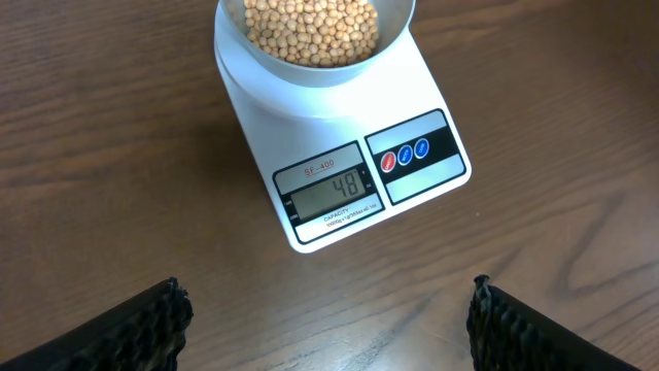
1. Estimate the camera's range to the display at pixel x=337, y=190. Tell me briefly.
0.242 m.
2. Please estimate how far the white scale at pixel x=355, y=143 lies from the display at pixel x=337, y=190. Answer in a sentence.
It comes to 0.037 m.
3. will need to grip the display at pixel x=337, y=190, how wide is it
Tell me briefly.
Best guess: 0.019 m.
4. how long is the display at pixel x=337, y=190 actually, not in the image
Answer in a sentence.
I make the display at pixel x=337, y=190 about 0.051 m.
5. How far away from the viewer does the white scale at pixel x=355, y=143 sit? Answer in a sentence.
The white scale at pixel x=355, y=143 sits about 0.248 m away.
